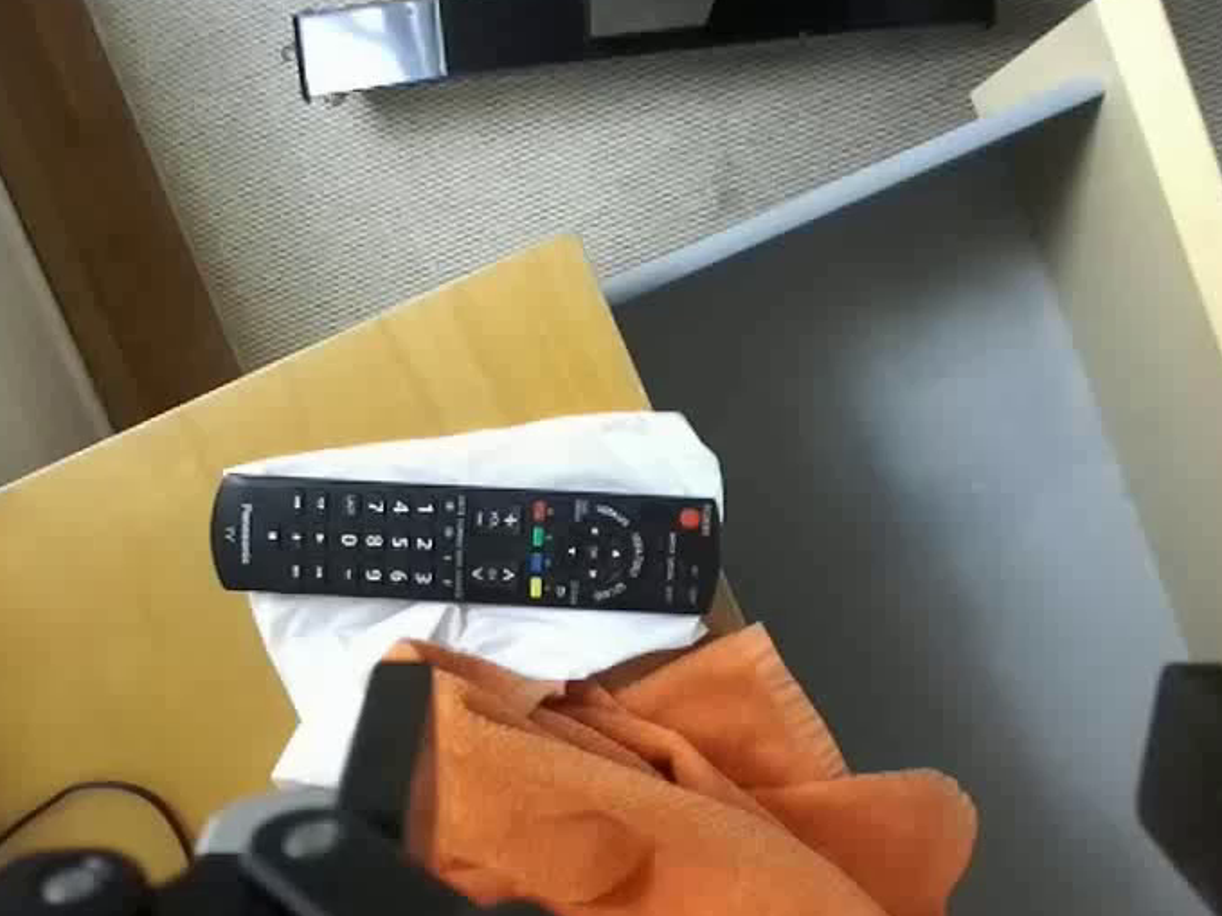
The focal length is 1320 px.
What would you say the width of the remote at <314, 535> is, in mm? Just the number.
49

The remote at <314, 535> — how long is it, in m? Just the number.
0.213

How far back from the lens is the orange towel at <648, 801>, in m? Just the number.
0.461

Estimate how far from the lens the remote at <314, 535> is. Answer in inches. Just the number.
22.0

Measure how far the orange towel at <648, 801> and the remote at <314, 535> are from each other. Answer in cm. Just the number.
19.1

